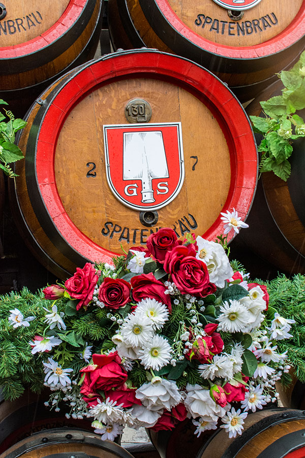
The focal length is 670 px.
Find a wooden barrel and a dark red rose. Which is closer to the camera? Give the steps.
Wooden barrel: at (107, 157), depth ≈ 165.2 cm
Dark red rose: at (187, 270), depth ≈ 136.6 cm
Depths: 136.6 < 165.2
Answer: dark red rose
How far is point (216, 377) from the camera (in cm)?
138.1
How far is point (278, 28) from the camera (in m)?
1.840
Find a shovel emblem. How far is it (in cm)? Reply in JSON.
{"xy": [144, 163], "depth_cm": 166.9}
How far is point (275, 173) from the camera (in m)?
1.740
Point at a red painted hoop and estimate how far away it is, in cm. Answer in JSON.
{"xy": [143, 68], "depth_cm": 167.9}
